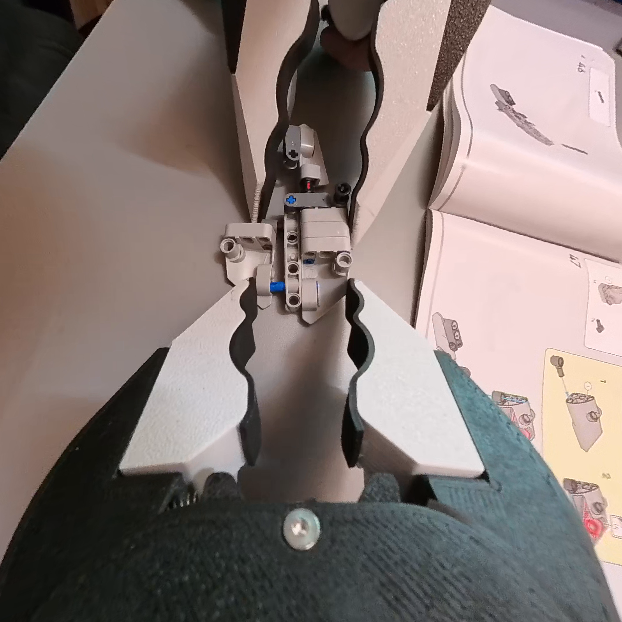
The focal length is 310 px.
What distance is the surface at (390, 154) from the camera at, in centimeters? 13.3 centimeters
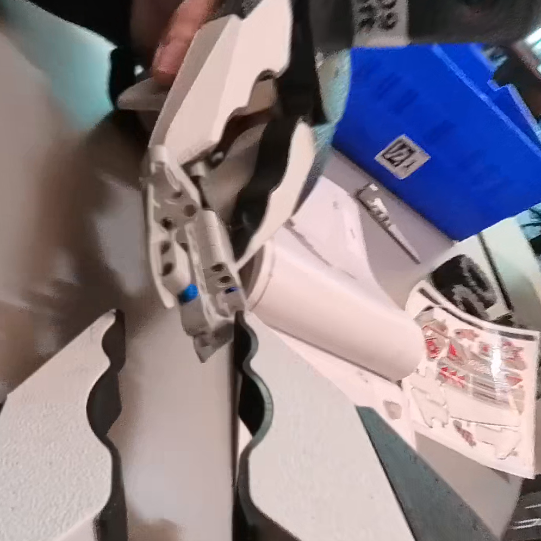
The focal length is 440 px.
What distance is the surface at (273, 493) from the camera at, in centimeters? 6.9 centimeters
